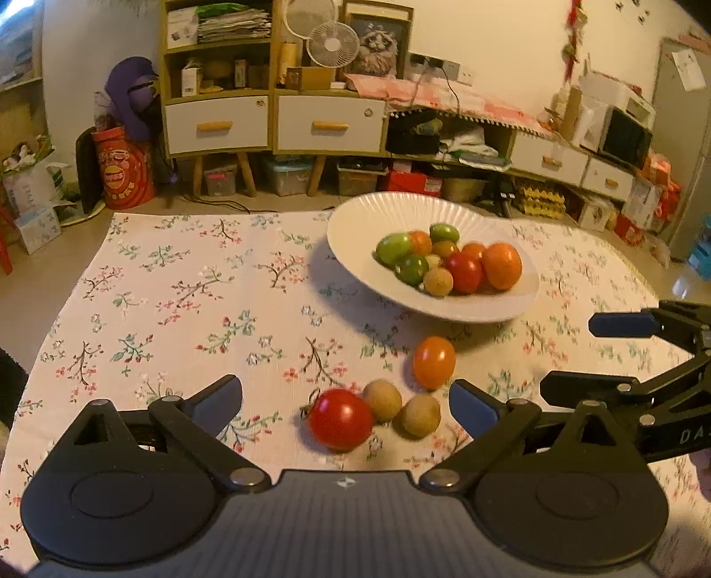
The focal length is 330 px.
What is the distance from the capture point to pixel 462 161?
107.9 centimetres

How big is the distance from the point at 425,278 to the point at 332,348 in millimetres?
97

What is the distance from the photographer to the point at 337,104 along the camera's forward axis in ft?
3.063

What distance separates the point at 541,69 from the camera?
1051 millimetres

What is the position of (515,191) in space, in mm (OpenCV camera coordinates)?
(744, -498, 1260)

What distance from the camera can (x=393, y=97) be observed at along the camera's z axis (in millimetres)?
933

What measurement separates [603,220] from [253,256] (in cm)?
180.4

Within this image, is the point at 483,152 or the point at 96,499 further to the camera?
the point at 483,152

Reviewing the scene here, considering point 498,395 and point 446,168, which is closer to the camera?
point 498,395

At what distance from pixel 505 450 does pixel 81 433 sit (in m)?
0.105

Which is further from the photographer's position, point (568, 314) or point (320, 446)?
point (568, 314)

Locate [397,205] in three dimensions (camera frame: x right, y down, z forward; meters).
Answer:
(0.057, -0.111, 0.356)

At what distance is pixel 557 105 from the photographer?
1135mm

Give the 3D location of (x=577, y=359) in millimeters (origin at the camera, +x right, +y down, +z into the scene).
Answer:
(215, 50, 249)

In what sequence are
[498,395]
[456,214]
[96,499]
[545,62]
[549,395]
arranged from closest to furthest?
[96,499], [549,395], [498,395], [456,214], [545,62]

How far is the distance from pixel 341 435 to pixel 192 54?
1.227 m

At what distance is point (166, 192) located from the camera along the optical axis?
113.7cm

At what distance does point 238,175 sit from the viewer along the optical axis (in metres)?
1.116

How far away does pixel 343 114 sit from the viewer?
961 mm

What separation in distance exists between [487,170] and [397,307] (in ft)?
3.855

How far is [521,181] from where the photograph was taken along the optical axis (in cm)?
122.4

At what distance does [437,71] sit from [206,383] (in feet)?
4.605

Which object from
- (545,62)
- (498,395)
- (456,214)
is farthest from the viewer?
(545,62)
